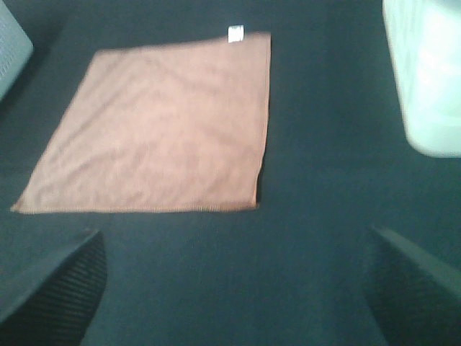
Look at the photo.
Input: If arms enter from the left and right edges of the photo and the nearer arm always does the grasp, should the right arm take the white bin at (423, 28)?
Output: Yes
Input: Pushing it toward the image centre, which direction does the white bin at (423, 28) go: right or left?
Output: Left
